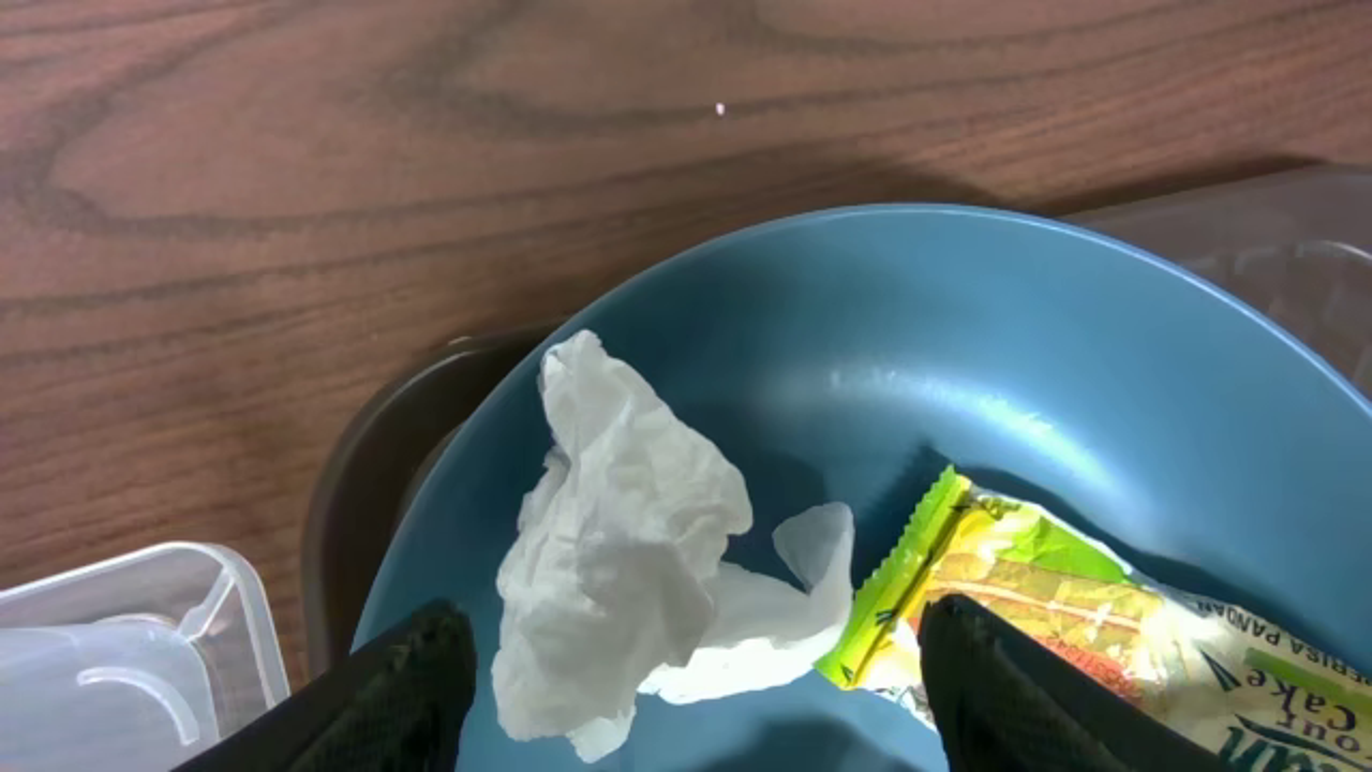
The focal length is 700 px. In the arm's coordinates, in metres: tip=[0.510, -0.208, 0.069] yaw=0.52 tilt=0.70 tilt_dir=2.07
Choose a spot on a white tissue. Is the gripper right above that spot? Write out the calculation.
White tissue: at (635, 618)
Where the gripper would land: (683, 627)
Error right in the picture ≈ -0.007 m
Error up in the picture ≈ 0.002 m
Picture right, in the arm's axes = (cos(yaw), sin(yaw)) = (cos(0.52), sin(0.52)) = (0.868, 0.497)
Picture up, in the arm's axes = (-sin(yaw), cos(yaw)) = (-0.497, 0.868)
Move = error right * picture right + error up * picture up = -0.007 * (0.868, 0.497) + 0.002 * (-0.497, 0.868) = (-0.007, -0.002) m
New position = tip + move = (0.510, -0.208) + (-0.007, -0.002) = (0.503, -0.210) m
Distance to move = sqrt((-0.007)^2 + (-0.002)^2) = 0.007 m
Lined up (within 0.02 m)? 0.007 < 0.02, so yes
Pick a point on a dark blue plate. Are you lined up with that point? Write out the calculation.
Dark blue plate: at (873, 342)
Where the gripper would land: (683, 627)
Error right in the picture ≈ 0.043 m
Error up in the picture ≈ 0.059 m
Picture right, in the arm's axes = (cos(yaw), sin(yaw)) = (cos(0.52), sin(0.52)) = (0.868, 0.497)
Picture up, in the arm's axes = (-sin(yaw), cos(yaw)) = (-0.497, 0.868)
Move = error right * picture right + error up * picture up = 0.043 * (0.868, 0.497) + 0.059 * (-0.497, 0.868) = (0.008, 0.073) m
New position = tip + move = (0.510, -0.208) + (0.008, 0.073) = (0.518, -0.135) m
Distance to move = sqrt(0.008^2 + 0.073^2) = 0.073 m
Lined up (within 0.02 m)? 0.073 >= 0.02, so no
